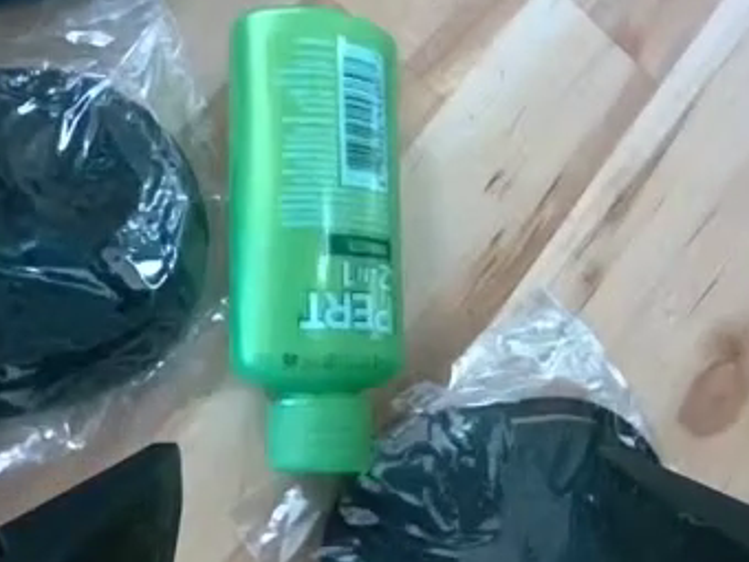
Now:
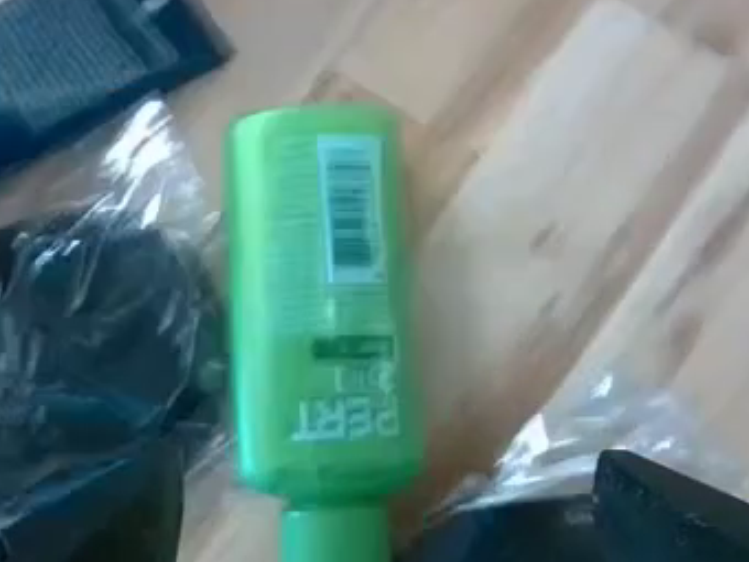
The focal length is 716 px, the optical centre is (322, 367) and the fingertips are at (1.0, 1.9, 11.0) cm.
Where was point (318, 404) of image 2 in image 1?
[328, 295]
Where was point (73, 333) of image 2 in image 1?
[44, 199]
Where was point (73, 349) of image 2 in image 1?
[43, 216]
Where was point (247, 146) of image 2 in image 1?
[259, 40]
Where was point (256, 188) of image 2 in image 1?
[267, 82]
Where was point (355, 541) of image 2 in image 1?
[345, 429]
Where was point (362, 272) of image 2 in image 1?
[368, 178]
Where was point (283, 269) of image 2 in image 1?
[297, 164]
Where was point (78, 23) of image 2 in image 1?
out of view
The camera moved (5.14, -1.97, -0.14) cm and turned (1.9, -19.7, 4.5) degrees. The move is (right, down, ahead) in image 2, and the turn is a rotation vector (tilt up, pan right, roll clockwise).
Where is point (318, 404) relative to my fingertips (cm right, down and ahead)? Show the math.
Match in image 1: (328, 295)
Lens distortion: small
With the camera's turn undone = (328, 295) rotated by (-1.9, 19.7, -4.5) degrees = (579, 305)
Disparity in x = 579 − 318 = 261 px
Pixels from centre = 579 − 322 = 257 px
Depth = (focal length × move right − pixels from centre × move ahead) ÷ disparity = (716 × 5.14 − 257 × (-0.14)) ÷ 261 = (3680.24 − (-35.98)) ÷ 261 = 3716.22 ÷ 261 = 14.2 cm
Right of the camera = (x − centre x) × depth ÷ focal length = (318 − 322) × 14.2 ÷ 716 = -0.1 cm
Down from the camera = (y − centre y) × depth ÷ focal length = (404 − 367) × 14.2 ÷ 716 = 0.7 cm
Offset = (right, down, depth) − fingertips = (-0.1, 0.7, 14.2) − (1.0, 1.9, 11.0) = (-1.1, -1.2, 3.2) cm
If I closed now, would that point be between the fingertips? no
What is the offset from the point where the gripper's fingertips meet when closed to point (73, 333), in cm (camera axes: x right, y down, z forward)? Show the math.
Match in image 1: (44, 199)
Lens distortion: small
With the camera's turn undone = (44, 199) rotated by (-1.9, 19.7, -4.5) degrees = (293, 246)
Disparity in x = 293 − 73 = 220 px
Pixels from centre = 293 − 322 = -29 px
Depth = (focal length × move right − pixels from centre × move ahead) ÷ disparity = (716 × 5.14 − (-29) × (-0.14)) ÷ 220 = (3680.24 − 4.06) ÷ 220 = 3676.18 ÷ 220 = 16.7 cm
Right of the camera = (x − centre x) × depth ÷ focal length = (73 − 322) × 16.7 ÷ 716 = -5.8 cm
Down from the camera = (y − centre y) × depth ÷ focal length = (333 − 367) × 16.7 ÷ 716 = -0.8 cm
Offset = (right, down, depth) − fingertips = (-5.8, -0.8, 16.7) − (1.0, 1.9, 11.0) = (-6.8, -2.7, 5.7) cm
If I closed now, would that point be between the fingertips? no
